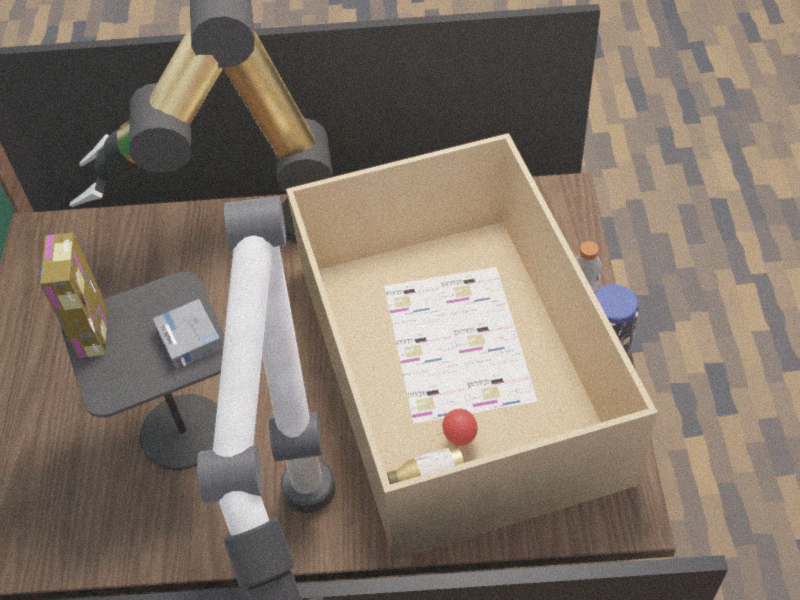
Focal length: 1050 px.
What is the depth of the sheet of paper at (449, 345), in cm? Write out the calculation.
Real size ~ 20.7 cm
Endpoints: (400, 356), (515, 332)
Size in pixels = sqrt((515 - 400)**2 + (356 - 332)**2) = 117 px
Depth = focal length * real size / size in pixels = 1050 * 20.7 / 117 = 185.8 cm
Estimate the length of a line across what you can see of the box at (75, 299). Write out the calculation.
Real size ~ 19.1 cm
Endpoints: (47, 236), (100, 354)
Size in pixels = sqrt((100 - 47)**2 + (354 - 236)**2) = 129 px
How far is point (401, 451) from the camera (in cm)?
170.0
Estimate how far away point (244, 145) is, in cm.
213.1
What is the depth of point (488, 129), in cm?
212.9
